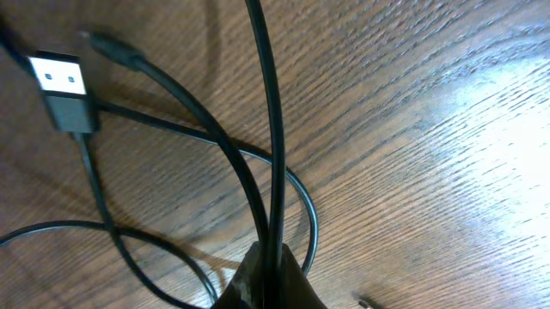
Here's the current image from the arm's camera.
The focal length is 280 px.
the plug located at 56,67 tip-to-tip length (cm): 3.0
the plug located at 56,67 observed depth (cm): 9.7
